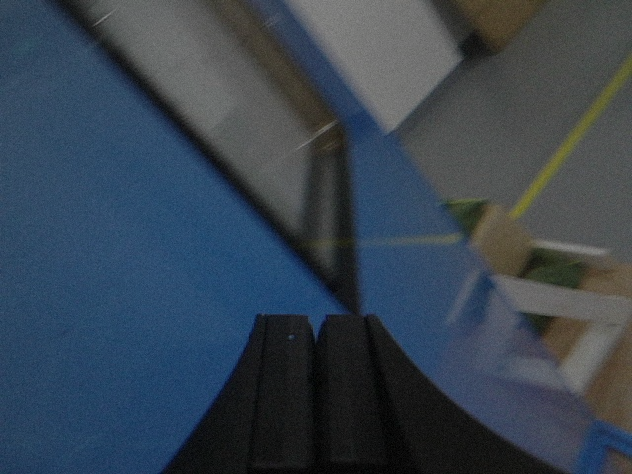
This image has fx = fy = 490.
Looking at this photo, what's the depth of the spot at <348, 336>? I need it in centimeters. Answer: Looks like 10.1 cm.
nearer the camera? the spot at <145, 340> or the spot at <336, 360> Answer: The spot at <336, 360> sits closer.
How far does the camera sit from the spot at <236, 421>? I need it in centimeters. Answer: 7.7 cm or so.
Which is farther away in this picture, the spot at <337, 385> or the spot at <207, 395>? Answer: The spot at <207, 395> is further.
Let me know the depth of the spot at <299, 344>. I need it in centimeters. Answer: The spot at <299, 344> sits about 9.7 cm away.
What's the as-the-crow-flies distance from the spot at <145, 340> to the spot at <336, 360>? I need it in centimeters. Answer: Approximately 14.4 cm.
